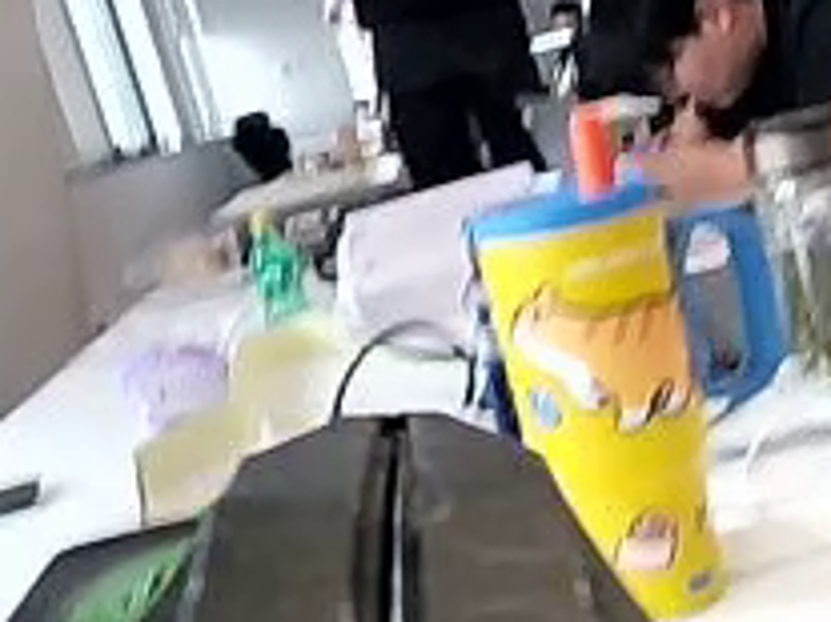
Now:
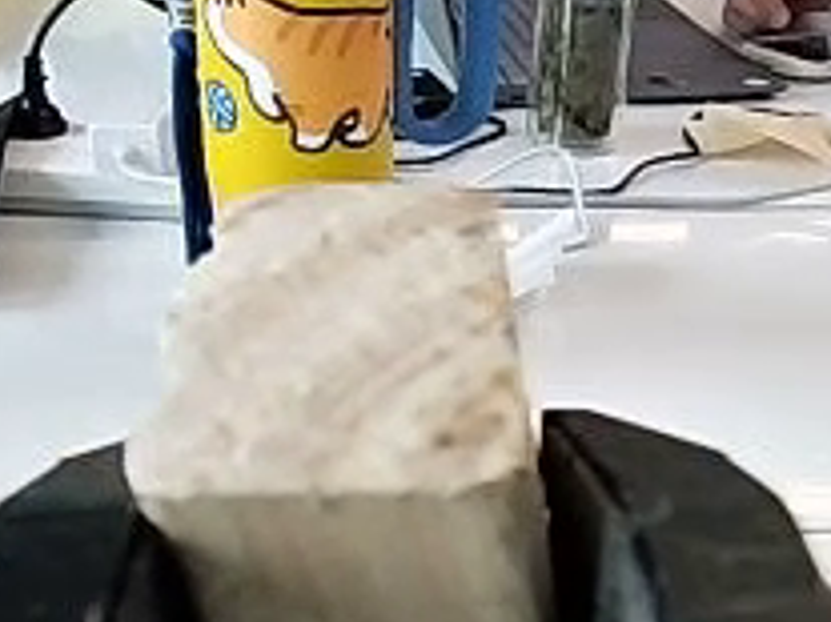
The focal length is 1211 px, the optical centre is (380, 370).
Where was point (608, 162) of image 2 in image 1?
out of view
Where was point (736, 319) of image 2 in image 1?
out of view
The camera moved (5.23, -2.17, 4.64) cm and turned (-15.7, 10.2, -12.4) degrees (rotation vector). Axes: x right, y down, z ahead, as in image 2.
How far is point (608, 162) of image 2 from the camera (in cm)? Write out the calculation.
Same point in image 1: out of view, so can't triangulate
Depth by eye ≈ 76.4 cm
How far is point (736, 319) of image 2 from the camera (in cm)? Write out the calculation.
Same point in image 1: out of view, so can't triangulate
Depth by eye ≈ 57.5 cm
